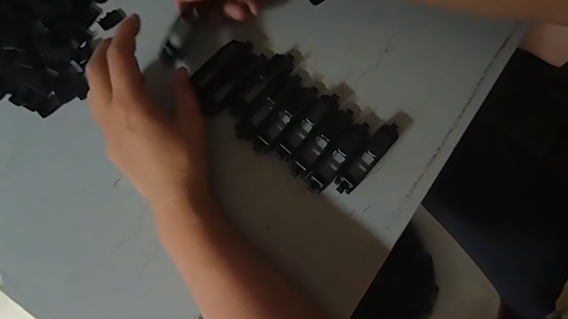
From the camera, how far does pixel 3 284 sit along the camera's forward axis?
0.272 metres

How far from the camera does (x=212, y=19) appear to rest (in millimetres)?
318

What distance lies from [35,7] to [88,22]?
4.5 cm

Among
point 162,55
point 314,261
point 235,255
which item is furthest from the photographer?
point 162,55

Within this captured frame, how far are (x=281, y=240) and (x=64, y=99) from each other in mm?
224

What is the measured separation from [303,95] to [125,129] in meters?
0.146

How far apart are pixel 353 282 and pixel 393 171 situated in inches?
3.86

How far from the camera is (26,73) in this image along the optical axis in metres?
0.311

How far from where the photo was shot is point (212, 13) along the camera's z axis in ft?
1.038

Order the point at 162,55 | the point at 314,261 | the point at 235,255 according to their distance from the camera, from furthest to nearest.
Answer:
the point at 162,55 → the point at 314,261 → the point at 235,255

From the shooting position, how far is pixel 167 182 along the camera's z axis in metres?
0.243

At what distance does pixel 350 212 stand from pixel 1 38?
343 mm

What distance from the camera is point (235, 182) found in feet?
0.963

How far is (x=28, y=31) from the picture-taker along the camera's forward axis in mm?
317

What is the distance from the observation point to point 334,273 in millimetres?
283

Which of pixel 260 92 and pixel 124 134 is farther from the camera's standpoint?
pixel 260 92

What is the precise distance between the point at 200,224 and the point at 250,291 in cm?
5.6

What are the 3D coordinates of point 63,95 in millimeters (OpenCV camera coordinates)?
(-192, -55, 310)

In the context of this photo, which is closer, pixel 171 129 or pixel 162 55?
pixel 171 129

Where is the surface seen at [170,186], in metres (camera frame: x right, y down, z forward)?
(-0.078, 0.019, 0.243)

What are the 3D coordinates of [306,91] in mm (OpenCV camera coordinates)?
(19, -58, 311)

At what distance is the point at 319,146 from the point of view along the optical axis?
307 millimetres

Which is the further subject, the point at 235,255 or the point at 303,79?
the point at 303,79
